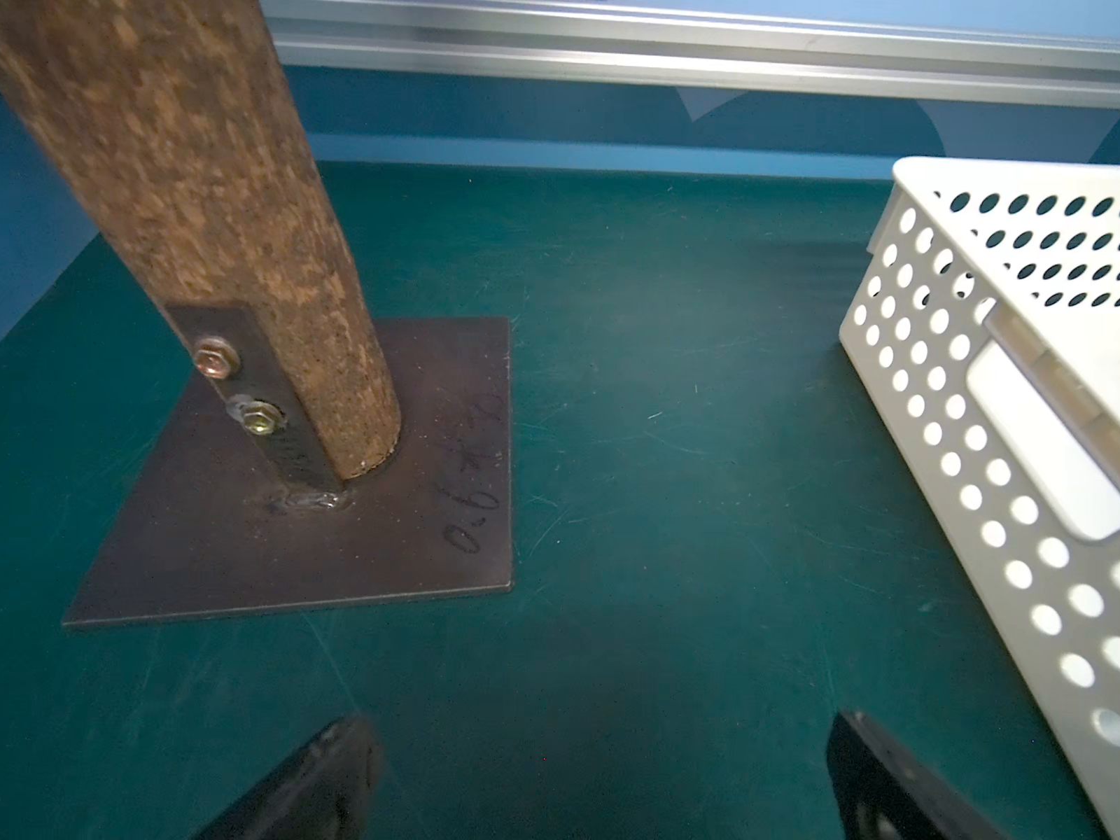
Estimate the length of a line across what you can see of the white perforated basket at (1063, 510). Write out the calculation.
Real size ≈ 21.6 cm
Edges: (1063, 165), (1063, 747)
Size in pixels = 747 − 165 = 582 px
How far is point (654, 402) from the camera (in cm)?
22.1
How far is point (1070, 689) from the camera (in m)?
0.14
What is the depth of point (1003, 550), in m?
0.16
